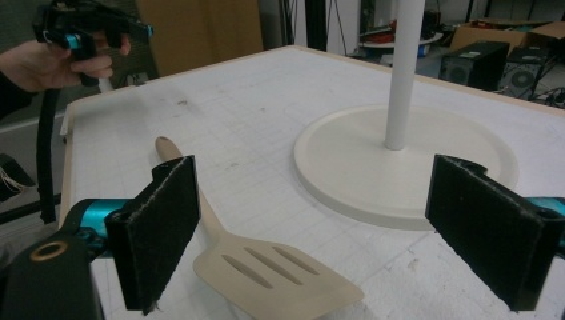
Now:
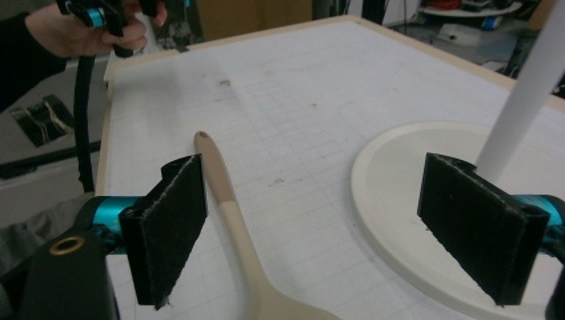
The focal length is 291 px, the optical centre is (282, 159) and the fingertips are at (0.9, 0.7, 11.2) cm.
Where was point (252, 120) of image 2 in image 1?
[208, 126]
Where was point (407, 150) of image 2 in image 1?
[341, 127]
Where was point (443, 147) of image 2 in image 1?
[370, 122]
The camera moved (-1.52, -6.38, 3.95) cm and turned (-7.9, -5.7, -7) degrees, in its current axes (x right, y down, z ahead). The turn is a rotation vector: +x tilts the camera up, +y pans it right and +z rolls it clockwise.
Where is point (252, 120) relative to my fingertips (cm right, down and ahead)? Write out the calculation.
Same point in image 1: (208, 126)
Lens distortion: small
Without the rotation = (208, 126) rotated by (7.9, 5.7, 7) degrees = (244, 78)
Disparity in y = 78 - 120 = -42 px
Pixels from centre = 78 - 159 = -81 px
Depth = (focal length * move down - pixels from centre * move ahead) / disparity = (291 * (-6.38) - (-81) * 3.95) / (-42) = (-1856.58 - (-319.95)) / (-42) = -1536.63 / (-42) = 36.6 cm
Right of the camera = (x - centre x) * depth / focal length = (252 - 282) * 36.6 / 291 = -3.8 cm
Down from the camera = (y - centre y) * depth / focal length = (120 - 159) * 36.6 / 291 = -4.9 cm
Offset = (right, down, depth) - fingertips = (-3.8, -4.9, 36.6) - (0.9, 0.7, 11.2) = (-4.7, -5.6, 25.4) cm
Would the fingertips close on that exact spot? no
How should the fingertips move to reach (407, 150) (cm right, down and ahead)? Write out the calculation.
Same point in image 1: (341, 127)
Lens distortion: small
Without the rotation = (341, 127) rotated by (7.9, 5.7, 7) degrees = (380, 94)
Disparity in y = 94 - 150 = -56 px
Pixels from centre = 94 - 159 = -65 px
Depth = (focal length * move down - pixels from centre * move ahead) / disparity = (291 * (-6.38) - (-65) * 3.95) / (-56) = (-1856.58 - (-256.75)) / (-56) = -1599.83 / (-56) = 28.6 cm
Right of the camera = (x - centre x) * depth / focal length = (407 - 282) * 28.6 / 291 = 12.3 cm
Down from the camera = (y - centre y) * depth / focal length = (150 - 159) * 28.6 / 291 = -0.9 cm
Offset = (right, down, depth) - fingertips = (12.3, -0.9, 28.6) - (0.9, 0.7, 11.2) = (11.4, -1.6, 17.4) cm
Would the fingertips close on that exact spot? no
